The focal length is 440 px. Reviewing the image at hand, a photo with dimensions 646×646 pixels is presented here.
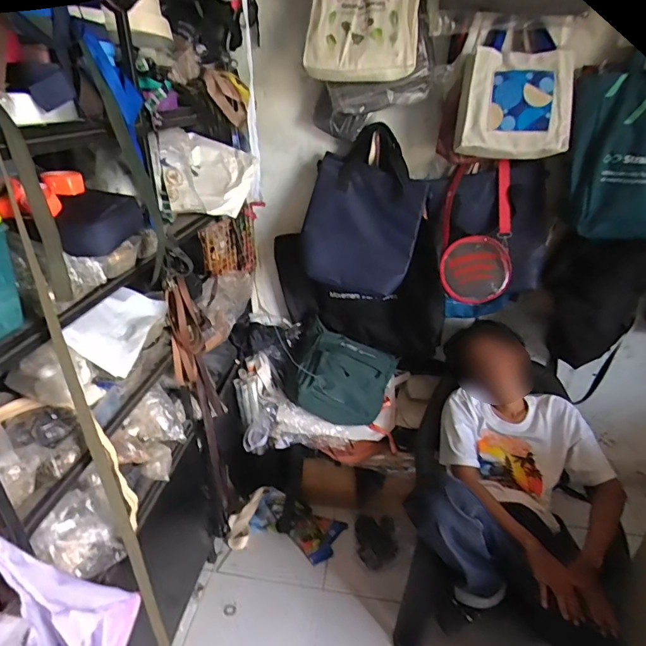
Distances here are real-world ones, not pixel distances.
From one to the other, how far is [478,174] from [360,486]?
3.787ft

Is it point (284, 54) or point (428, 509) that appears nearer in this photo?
point (428, 509)

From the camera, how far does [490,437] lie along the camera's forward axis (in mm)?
1360

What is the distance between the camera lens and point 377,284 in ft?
4.620

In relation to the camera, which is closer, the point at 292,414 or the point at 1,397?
the point at 1,397

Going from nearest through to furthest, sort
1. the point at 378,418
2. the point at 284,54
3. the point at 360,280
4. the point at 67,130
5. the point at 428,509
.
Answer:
1. the point at 67,130
2. the point at 428,509
3. the point at 284,54
4. the point at 360,280
5. the point at 378,418

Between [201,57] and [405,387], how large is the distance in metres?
1.255

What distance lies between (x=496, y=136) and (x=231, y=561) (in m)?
1.593

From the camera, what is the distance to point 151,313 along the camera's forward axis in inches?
40.10

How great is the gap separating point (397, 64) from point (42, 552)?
4.216 feet

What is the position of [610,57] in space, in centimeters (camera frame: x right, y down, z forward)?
(65.8, -60.7, 100.9)

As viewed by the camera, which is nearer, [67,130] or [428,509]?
[67,130]

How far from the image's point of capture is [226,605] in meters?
1.446

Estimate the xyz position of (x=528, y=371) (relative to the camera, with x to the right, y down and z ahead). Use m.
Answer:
(0.672, 0.161, 1.444)

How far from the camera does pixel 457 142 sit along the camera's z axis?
118.2 cm

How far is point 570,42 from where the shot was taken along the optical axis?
1.046m

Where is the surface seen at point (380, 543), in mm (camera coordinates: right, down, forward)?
(207, 788, 1576)

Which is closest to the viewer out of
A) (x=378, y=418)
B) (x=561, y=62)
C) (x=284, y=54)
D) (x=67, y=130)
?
(x=67, y=130)

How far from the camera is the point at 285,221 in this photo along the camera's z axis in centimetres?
149.4

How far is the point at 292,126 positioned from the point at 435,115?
1.423 feet

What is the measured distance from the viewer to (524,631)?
1.120 m

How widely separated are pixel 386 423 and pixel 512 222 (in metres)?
0.799

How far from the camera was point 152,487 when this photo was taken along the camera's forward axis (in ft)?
3.510
